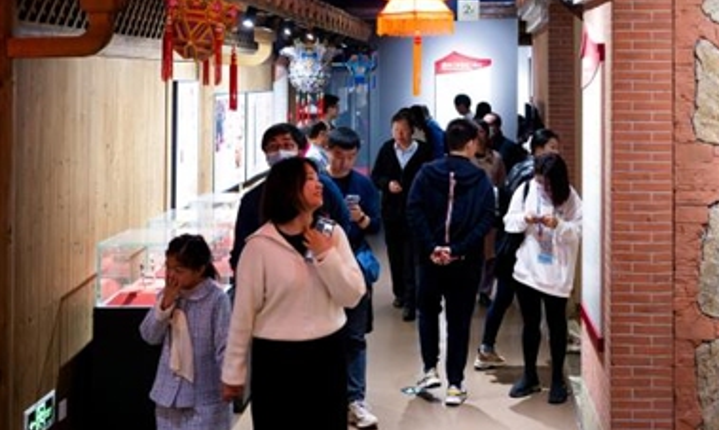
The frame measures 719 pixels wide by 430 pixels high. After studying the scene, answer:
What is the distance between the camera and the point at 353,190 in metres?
7.88

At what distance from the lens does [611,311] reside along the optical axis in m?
6.25

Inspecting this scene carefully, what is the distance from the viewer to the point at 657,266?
6.16 metres

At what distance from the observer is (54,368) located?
709cm

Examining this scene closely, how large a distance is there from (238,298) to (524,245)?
343 centimetres

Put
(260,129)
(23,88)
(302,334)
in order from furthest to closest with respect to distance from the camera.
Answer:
(260,129)
(23,88)
(302,334)

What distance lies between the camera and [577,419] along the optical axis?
8020 millimetres

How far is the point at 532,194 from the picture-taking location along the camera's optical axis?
8.17 meters

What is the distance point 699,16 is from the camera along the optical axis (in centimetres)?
603

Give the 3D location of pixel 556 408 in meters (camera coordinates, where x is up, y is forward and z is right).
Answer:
(-1.47, 8.28, 1.51)

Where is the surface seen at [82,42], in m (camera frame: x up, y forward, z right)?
(0.94, 6.00, -1.49)

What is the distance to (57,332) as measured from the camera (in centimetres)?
714

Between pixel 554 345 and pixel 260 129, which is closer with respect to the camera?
pixel 554 345

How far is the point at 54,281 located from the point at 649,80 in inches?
152

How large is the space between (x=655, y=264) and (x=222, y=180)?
21.3 ft

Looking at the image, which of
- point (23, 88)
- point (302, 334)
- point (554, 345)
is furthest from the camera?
point (554, 345)

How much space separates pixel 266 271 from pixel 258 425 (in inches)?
31.5

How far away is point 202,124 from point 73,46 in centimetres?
487

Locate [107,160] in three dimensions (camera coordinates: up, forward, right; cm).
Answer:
(41, 814, -182)

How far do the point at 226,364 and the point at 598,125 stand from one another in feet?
9.88

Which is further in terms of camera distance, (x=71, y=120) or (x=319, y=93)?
(x=319, y=93)

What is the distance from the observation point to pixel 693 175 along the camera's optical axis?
6.10 m

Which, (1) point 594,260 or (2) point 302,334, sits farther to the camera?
(1) point 594,260
